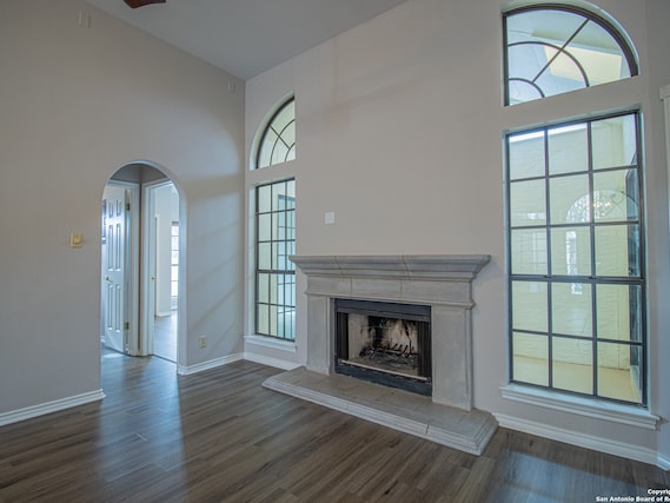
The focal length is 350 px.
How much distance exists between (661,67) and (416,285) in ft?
6.88

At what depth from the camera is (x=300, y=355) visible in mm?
3961

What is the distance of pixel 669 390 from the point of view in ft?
7.25

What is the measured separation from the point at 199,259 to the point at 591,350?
374 cm

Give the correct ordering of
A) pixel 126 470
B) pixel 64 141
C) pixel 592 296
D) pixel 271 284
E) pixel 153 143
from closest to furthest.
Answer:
pixel 126 470 < pixel 592 296 < pixel 64 141 < pixel 153 143 < pixel 271 284

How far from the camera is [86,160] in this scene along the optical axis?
3.12 metres

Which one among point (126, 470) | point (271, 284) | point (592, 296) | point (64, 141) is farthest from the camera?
point (271, 284)

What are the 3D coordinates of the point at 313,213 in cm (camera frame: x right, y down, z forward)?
(-24, -42, 391)

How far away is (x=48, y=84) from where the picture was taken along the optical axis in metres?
2.91

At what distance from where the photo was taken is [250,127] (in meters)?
4.54

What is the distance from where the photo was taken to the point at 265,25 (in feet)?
11.5

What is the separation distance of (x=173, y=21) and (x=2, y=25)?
1353 millimetres

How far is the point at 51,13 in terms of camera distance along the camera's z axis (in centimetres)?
292

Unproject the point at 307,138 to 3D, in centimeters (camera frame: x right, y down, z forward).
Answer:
(-31, -127, 396)

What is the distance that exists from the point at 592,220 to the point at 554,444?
5.13ft

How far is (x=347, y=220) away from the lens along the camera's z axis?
144 inches

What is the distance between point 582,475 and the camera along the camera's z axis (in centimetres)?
214

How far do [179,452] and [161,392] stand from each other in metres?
1.24

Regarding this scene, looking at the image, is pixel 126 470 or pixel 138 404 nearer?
pixel 126 470

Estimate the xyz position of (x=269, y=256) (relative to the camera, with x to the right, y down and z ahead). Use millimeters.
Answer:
(-852, 61, 4499)

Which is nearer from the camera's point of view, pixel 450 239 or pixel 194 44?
pixel 450 239

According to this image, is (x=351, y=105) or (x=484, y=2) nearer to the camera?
(x=484, y=2)

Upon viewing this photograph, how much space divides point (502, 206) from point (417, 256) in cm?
73
